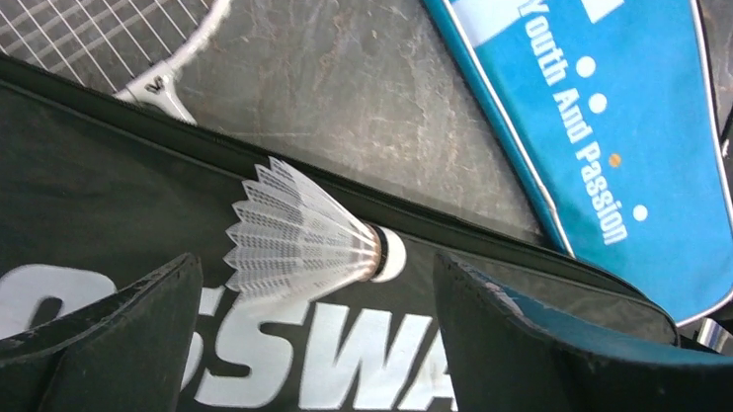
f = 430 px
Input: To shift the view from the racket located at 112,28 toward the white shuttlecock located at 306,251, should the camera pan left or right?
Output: right
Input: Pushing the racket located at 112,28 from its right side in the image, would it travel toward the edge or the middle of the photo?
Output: the edge
